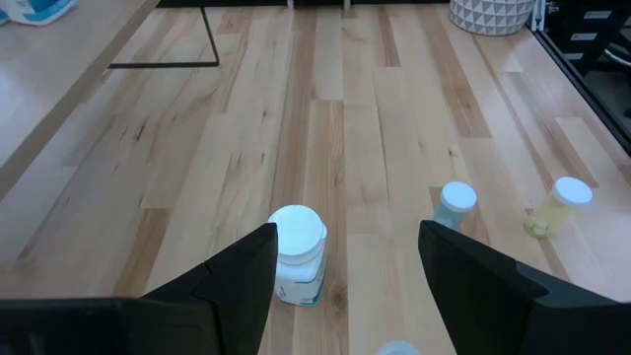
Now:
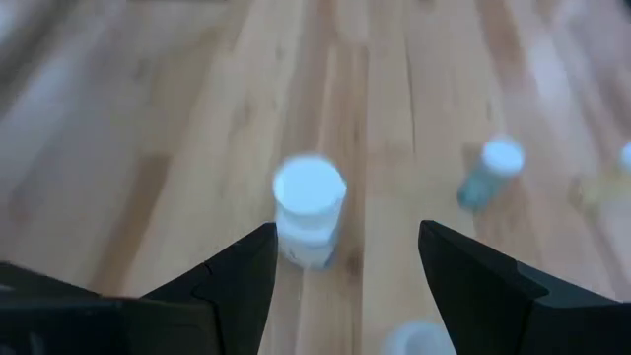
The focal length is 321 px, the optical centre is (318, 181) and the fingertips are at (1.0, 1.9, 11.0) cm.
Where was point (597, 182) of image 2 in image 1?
[545, 212]
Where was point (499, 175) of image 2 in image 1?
[457, 211]
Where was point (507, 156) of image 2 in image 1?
[462, 195]
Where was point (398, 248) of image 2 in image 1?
[378, 280]
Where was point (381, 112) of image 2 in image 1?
[357, 161]
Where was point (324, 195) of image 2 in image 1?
[309, 237]
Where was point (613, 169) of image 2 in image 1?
[553, 199]
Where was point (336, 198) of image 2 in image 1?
[319, 239]
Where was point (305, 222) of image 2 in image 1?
[294, 262]
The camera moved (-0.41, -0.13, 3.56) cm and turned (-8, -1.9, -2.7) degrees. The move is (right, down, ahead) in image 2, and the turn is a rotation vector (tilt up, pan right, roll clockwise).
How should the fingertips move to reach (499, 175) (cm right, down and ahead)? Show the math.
In image 1: (457, 211)
Lens distortion: small
With the camera's turn undone = (457, 211) rotated by (8, 1.9, 2.7) degrees = (469, 173)
Shift in x = 469 - 499 = -30 px
Pixels from centre = 469 - 318 = 151 px
Depth = (focal length * move right - pixels from centre * move ahead) / shift = (321 * (-0.41) - 151 * 3.56) / (-30) = (-131.61 - 537.56) / (-30) = -669.17 / (-30) = 22.3 cm
Right of the camera = (x - centre x) * depth / focal length = (499 - 318) * 22.3 / 321 = 12.6 cm
Down from the camera = (y - centre y) * depth / focal length = (175 - 181) * 22.3 / 321 = -0.4 cm
Offset = (right, down, depth) - fingertips = (12.6, -0.4, 22.3) - (1.0, 1.9, 11.0) = (11.6, -2.3, 11.3) cm
Between the fingers? no
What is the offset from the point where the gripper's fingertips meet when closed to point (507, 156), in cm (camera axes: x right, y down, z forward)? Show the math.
In image 1: (462, 195)
Lens distortion: small
With the camera's turn undone = (462, 195) rotated by (8, 1.9, 2.7) degrees = (476, 157)
Shift in x = 476 - 507 = -31 px
Pixels from centre = 476 - 318 = 158 px
Depth = (focal length * move right - pixels from centre * move ahead) / shift = (321 * (-0.41) - 158 * 3.56) / (-31) = (-131.61 - 562.48) / (-31) = -694.09 / (-31) = 22.4 cm
Right of the camera = (x - centre x) * depth / focal length = (507 - 318) * 22.4 / 321 = 13.2 cm
Down from the camera = (y - centre y) * depth / focal length = (156 - 181) * 22.4 / 321 = -1.7 cm
Offset = (right, down, depth) - fingertips = (13.2, -1.7, 22.4) - (1.0, 1.9, 11.0) = (12.2, -3.6, 11.4) cm
Between the fingers? no
